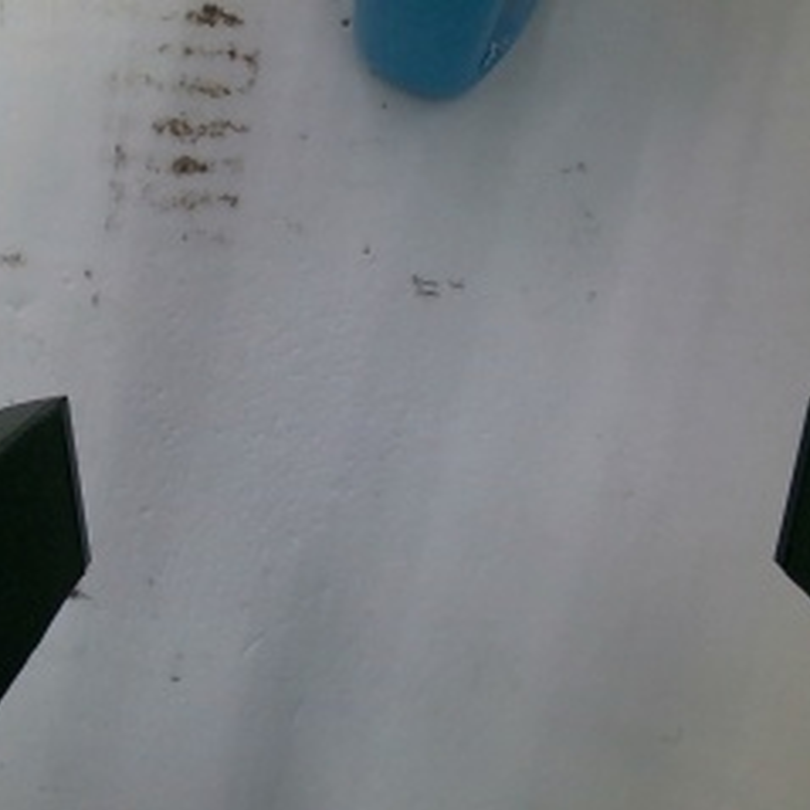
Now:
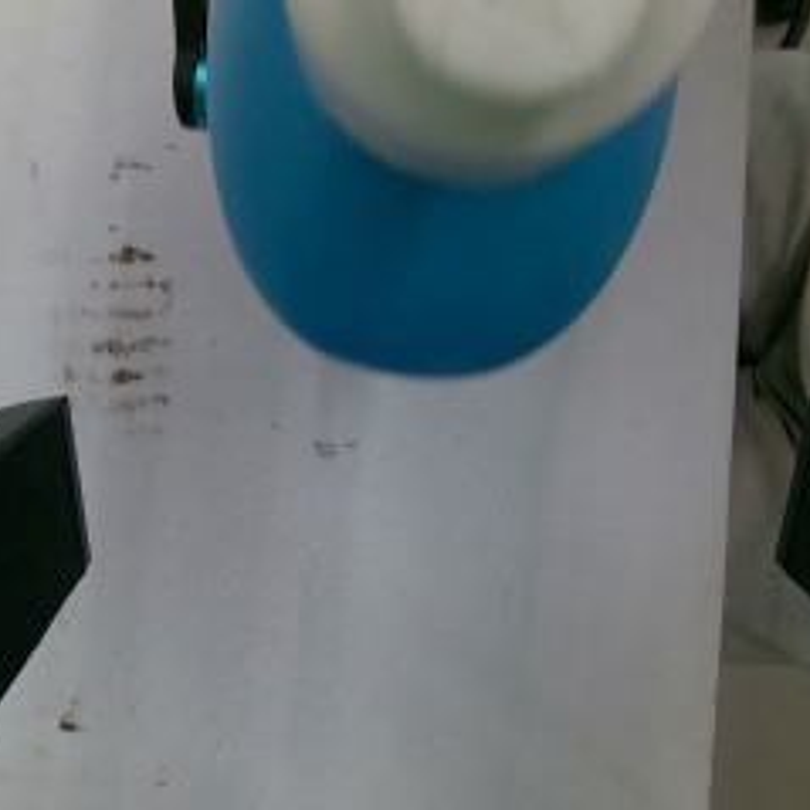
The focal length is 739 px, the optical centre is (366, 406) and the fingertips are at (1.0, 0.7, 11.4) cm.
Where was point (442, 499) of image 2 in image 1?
[561, 367]
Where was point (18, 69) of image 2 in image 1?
out of view
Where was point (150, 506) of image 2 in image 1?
[201, 331]
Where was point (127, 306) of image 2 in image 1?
[200, 79]
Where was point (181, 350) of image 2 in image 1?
[261, 142]
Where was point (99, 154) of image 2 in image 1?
out of view
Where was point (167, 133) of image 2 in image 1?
out of view
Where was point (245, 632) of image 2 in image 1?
[299, 502]
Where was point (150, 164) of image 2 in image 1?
out of view
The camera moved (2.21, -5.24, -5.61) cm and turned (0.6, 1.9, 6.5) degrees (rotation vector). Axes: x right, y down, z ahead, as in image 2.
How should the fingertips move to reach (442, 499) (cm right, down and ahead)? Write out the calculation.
Match in image 1: (561, 367)
Lens distortion: small
Corrected for the turn = (561, 367) rotated by (-0.6, -1.9, -6.5) degrees = (530, 355)
Parallax in y = 355 - 499 = -144 px
Pixels from centre = 355 - 406 = -51 px
Depth = (focal length · move down - pixels from centre · move ahead) / parallax = (739 · (-5.24) - (-51) · (-5.61)) / (-144) = (-3872.36 - 286.11) / (-144) = -4158.47 / (-144) = 28.9 cm
Right of the camera = (x - centre x) · depth / focal length = (442 - 366) · 28.9 / 739 = 3.0 cm
Down from the camera = (y - centre y) · depth / focal length = (499 - 406) · 28.9 / 739 = 3.6 cm
From the fingertips = (right, down, depth) - fingertips = (3.0, 3.6, 28.9) - (1.0, 0.7, 11.4) = (2.0, 2.9, 17.5) cm
Between the fingers? no
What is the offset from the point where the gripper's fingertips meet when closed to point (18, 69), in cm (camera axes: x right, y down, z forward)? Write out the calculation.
Match in image 1: out of view, so can't triangulate
Estimated depth ≈ 27.1 cm
Right of the camera ≈ -12.9 cm
Down from the camera ≈ -12.5 cm
From the fingertips = (right, down, depth) - fingertips = (-12.9, -12.5, 27.1) - (1.0, 0.7, 11.4) = (-13.9, -13.2, 15.7) cm
Between the fingers? no
